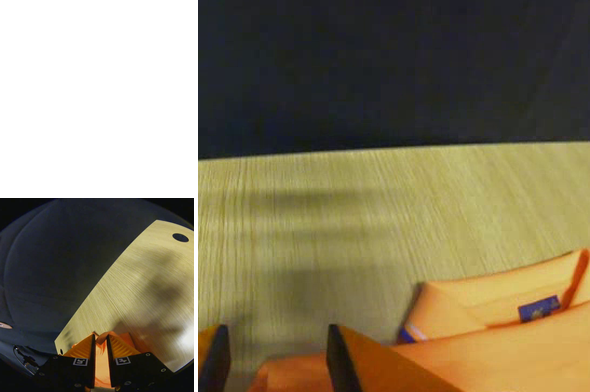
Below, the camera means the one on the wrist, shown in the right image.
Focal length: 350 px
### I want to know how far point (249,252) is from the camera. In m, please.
0.246 m

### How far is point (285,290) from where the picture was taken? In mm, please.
230 mm

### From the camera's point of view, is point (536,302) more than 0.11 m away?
yes

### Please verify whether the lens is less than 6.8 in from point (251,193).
no

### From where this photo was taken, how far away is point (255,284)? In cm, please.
22.8 cm

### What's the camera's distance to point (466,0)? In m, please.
0.222 m

